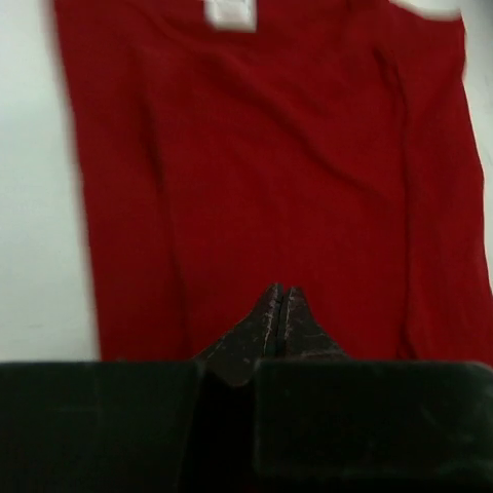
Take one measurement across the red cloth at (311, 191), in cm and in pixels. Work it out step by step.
Real size ≈ 24.7 cm
Edge pixels: (84, 191), (482, 191)
Size in pixels = 482 - 84 = 398 px
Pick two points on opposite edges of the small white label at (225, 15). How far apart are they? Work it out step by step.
Real size ≈ 3.0 cm
Edge pixels: (205, 15), (255, 15)
Size in pixels = 255 - 205 = 50 px
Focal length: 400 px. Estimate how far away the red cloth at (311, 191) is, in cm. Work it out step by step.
Depth = focal length · real size / size in pixels = 400 · 24.7 / 398 = 24.8 cm
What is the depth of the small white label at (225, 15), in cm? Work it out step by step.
Depth = focal length · real size / size in pixels = 400 · 3.0 / 50 = 24.0 cm
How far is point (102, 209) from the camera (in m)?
0.208
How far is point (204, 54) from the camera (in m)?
0.232
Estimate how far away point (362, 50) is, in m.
0.265
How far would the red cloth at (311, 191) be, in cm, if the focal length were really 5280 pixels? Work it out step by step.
Depth = focal length · real size / size in pixels = 5280 · 24.7 / 398 = 327.7 cm
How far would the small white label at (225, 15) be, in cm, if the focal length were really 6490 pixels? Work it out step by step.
Depth = focal length · real size / size in pixels = 6490 · 3.0 / 50 = 389.4 cm
